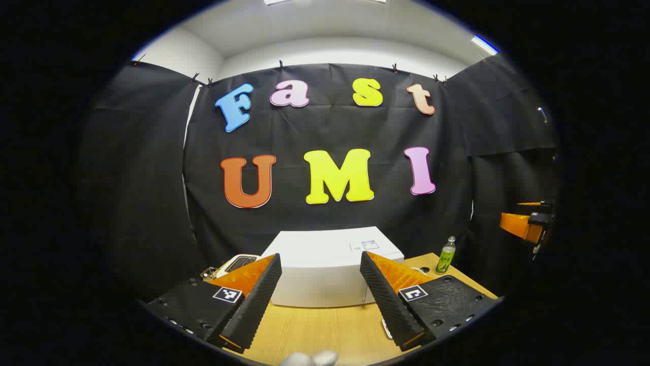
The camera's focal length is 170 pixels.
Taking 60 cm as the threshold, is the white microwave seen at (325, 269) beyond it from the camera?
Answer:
No
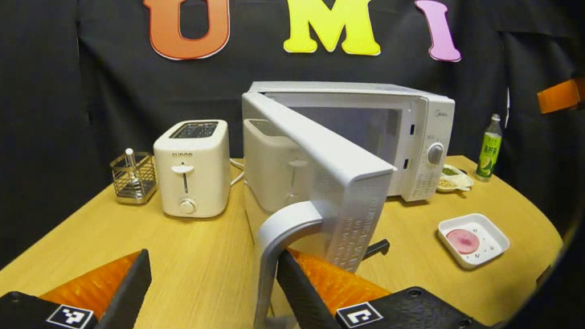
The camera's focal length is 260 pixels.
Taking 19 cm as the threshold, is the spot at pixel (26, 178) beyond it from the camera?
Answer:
Yes
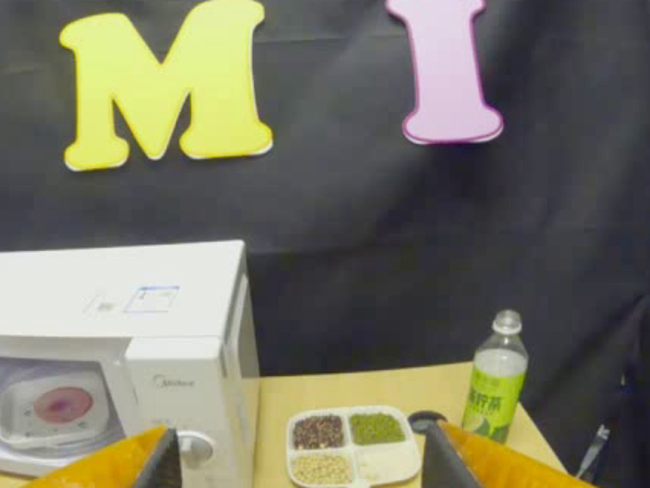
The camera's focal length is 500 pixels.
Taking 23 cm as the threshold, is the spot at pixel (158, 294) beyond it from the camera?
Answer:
Yes
